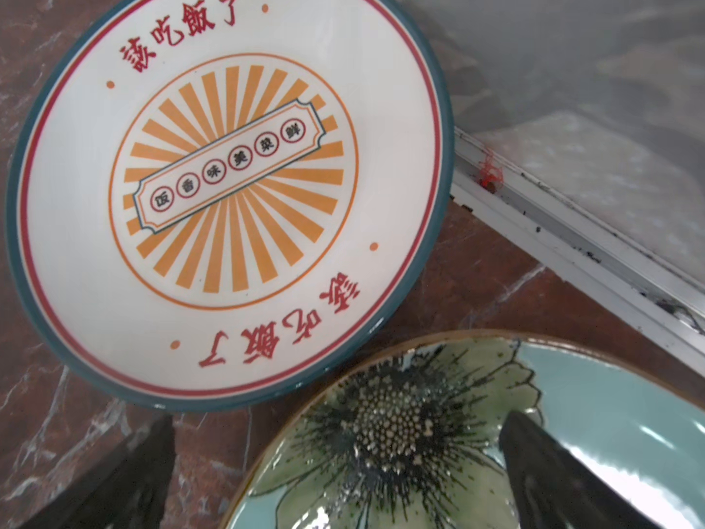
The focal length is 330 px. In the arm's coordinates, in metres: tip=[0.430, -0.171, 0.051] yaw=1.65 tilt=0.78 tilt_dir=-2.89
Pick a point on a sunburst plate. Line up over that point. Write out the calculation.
Sunburst plate: pixel (228, 182)
Going straight down, the gripper lands at: (347, 412)
Offset right in the image: about -0.060 m
Offset up in the image: about 0.092 m
Image right, in the arm's axes = (cos(yaw), sin(yaw)) = (cos(1.65), sin(1.65)) = (-0.079, 0.997)
Image up, in the arm's axes = (-sin(yaw), cos(yaw)) = (-0.997, -0.079)
Move = offset right * image right + offset up * image up = -0.060 * (-0.079, 0.997) + 0.092 * (-0.997, -0.079) = (-0.087, -0.067) m
Goal = tip + move = (0.430, -0.171) + (-0.087, -0.067) = (0.343, -0.238) m
Distance to move = sqrt((-0.087)^2 + (-0.067)^2) = 0.110 m
Lined up to begin with (within 0.02 m)? 0.110 >= 0.02, so no
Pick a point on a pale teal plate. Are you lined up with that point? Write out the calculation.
Pale teal plate: pixel (638, 425)
Going straight down, the gripper lands at: (347, 412)
Offset right in the image: about 0.094 m
Offset up in the image: about -0.002 m
Image right, in the arm's axes = (cos(yaw), sin(yaw)) = (cos(1.65), sin(1.65)) = (-0.079, 0.997)
Image up, in the arm's axes = (-sin(yaw), cos(yaw)) = (-0.997, -0.079)
Move = offset right * image right + offset up * image up = 0.094 * (-0.079, 0.997) + (-0.002) * (-0.997, -0.079) = (-0.005, 0.094) m
Goal = tip + move = (0.430, -0.171) + (-0.005, 0.094) = (0.425, -0.077) m
Distance to move = sqrt((-0.005)^2 + 0.094^2) = 0.094 m
Lined up (within 0.02 m)? 0.094 >= 0.02, so no
